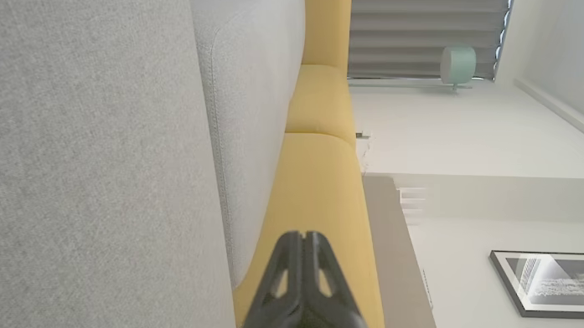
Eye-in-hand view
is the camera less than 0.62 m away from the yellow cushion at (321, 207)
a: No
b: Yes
a: No
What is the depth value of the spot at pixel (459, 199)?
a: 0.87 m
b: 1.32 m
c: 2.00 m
c: 2.00 m
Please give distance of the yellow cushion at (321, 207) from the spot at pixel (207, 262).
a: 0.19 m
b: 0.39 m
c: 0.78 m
c: 0.78 m
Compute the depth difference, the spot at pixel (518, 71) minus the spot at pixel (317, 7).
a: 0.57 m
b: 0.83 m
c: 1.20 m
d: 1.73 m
b: 0.83 m
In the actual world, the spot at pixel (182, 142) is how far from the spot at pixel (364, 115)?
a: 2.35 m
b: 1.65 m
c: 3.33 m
a: 2.35 m
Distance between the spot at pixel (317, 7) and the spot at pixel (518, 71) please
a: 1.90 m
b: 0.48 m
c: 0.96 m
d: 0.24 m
a: 1.90 m
